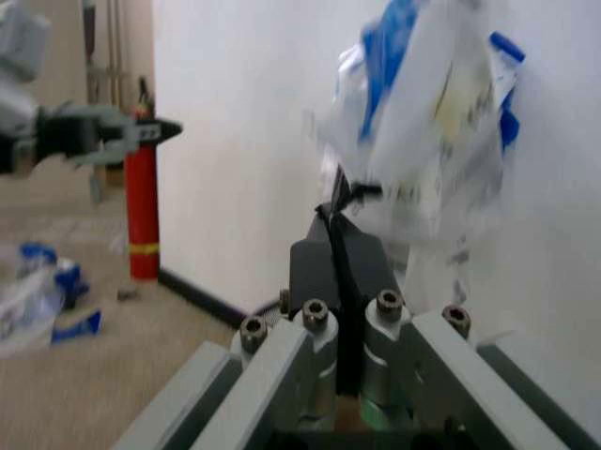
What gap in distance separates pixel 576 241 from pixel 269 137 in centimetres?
55.2

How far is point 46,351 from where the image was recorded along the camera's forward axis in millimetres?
695

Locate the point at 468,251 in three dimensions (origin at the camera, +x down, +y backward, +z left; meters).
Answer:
(0.032, -0.487, -0.273)

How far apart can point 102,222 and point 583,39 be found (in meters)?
1.764

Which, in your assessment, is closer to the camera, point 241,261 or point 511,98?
point 511,98

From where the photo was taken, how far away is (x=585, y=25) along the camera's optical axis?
394mm

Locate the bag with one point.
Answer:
[432, 112]

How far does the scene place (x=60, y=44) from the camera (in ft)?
5.565

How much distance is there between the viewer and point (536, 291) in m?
0.449

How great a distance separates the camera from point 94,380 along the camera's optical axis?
63.4 centimetres

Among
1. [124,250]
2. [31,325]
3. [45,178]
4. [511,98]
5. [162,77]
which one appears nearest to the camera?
[511,98]

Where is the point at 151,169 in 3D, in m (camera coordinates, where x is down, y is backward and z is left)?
(-0.136, -0.979, 0.473)

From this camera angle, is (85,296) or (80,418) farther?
(85,296)

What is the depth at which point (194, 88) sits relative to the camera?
0.813 m

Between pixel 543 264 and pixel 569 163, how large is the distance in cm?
11.1

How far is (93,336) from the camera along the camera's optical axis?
0.758 m

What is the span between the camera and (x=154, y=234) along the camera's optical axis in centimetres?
100.7

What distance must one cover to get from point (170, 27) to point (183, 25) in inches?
2.32
